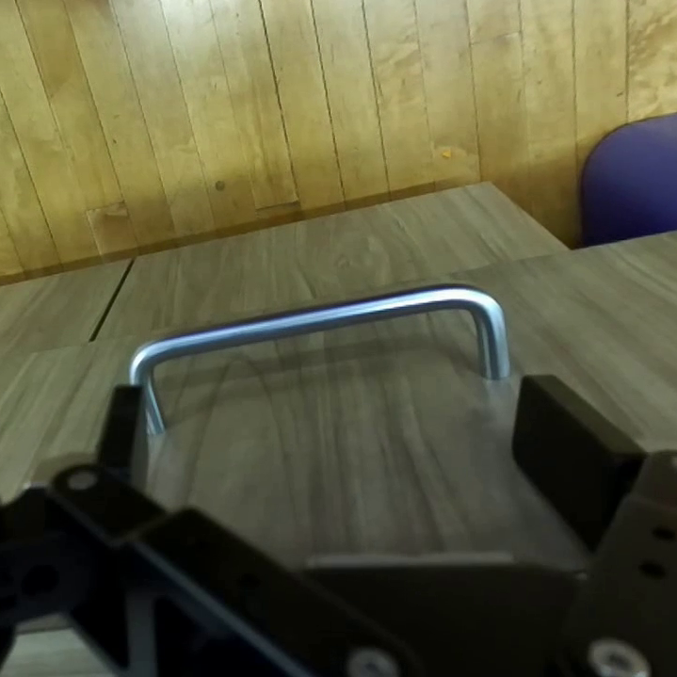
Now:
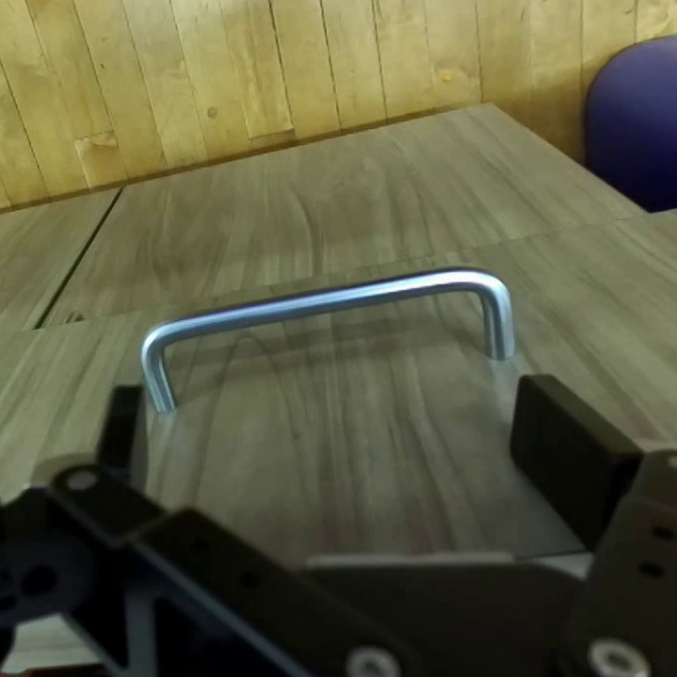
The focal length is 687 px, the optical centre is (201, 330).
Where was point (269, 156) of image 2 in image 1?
[276, 230]
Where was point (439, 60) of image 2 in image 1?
[438, 138]
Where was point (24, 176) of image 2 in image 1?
[37, 244]
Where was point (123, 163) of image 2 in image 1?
[133, 232]
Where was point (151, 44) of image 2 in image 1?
[161, 122]
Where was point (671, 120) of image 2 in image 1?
[664, 204]
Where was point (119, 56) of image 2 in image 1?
[130, 132]
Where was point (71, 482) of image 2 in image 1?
on the gripper
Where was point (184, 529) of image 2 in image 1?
on the gripper
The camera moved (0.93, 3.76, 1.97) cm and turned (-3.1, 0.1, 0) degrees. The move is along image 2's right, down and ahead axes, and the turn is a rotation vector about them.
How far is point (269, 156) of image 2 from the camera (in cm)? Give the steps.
Match in image 1: (276, 230)
Lens distortion: small
Without the rotation = (276, 230) rotated by (3.1, -0.1, 0) degrees = (275, 192)
Shift in y = 192 - 156 = 36 px
Pixels from centre = 192 - 330 = -138 px
Depth = (focal length * move down - pixels from centre * move ahead) / shift = (687 * 3.76 - (-138) * 1.97) / 36 = (2583.12 - (-271.86)) / 36 = 2854.98 / 36 = 79.3 cm
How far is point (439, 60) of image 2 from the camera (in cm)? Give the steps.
Match in image 1: (438, 138)
Lens distortion: small
Without the rotation = (438, 138) rotated by (3.1, -0.1, 0) degrees = (441, 97)
Shift in y = 97 - 60 = 37 px
Pixels from centre = 97 - 330 = -233 px
Depth = (focal length * move down - pixels from centre * move ahead) / shift = (687 * 3.76 - (-233) * 1.97) / 37 = (2583.12 - (-459.01)) / 37 = 3042.13 / 37 = 82.2 cm
